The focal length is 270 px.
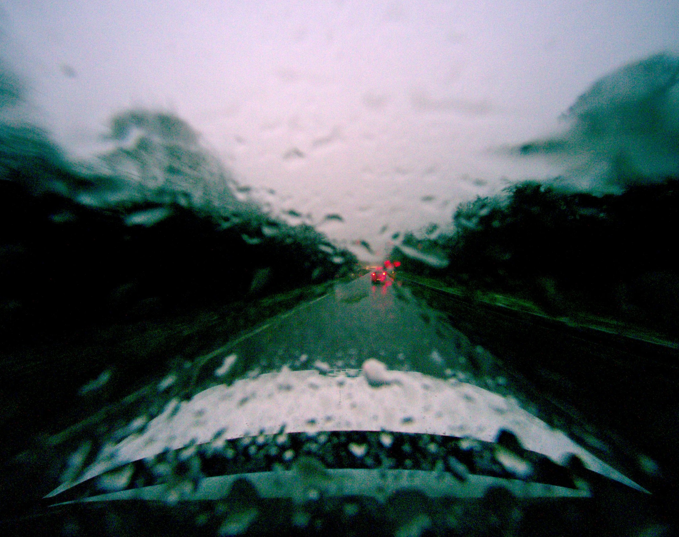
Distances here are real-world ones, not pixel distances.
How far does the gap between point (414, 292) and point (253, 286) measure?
13.4 metres

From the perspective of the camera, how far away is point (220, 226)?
61.9 feet

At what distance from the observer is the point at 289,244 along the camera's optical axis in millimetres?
29263

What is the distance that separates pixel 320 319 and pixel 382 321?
6.50 ft

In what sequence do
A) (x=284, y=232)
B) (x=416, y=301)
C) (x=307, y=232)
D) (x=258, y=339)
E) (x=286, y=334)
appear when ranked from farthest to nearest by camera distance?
(x=307, y=232), (x=284, y=232), (x=416, y=301), (x=286, y=334), (x=258, y=339)

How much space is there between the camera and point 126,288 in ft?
37.3

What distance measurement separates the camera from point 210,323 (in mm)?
8225

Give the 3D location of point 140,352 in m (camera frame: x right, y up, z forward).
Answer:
(-4.15, -1.73, 5.62)

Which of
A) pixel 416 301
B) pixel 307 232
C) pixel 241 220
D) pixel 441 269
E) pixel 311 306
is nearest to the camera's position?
pixel 311 306

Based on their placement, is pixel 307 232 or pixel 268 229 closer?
pixel 268 229

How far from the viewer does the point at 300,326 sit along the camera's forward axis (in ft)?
25.6

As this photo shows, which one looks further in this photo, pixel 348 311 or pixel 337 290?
pixel 337 290

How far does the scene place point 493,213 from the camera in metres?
25.7

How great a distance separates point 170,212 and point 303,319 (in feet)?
37.2

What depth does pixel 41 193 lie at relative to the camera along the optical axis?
7558mm

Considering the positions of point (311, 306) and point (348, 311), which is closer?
point (348, 311)

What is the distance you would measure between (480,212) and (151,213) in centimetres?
2888

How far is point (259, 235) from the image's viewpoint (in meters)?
24.6

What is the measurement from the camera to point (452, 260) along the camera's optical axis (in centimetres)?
4710

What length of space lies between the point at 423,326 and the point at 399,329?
80 centimetres

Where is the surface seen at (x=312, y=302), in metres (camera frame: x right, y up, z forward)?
(-1.34, -1.69, 13.44)

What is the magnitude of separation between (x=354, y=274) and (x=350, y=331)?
38.5 meters

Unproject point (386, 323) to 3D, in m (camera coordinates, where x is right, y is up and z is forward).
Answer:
(1.40, -1.61, 8.02)
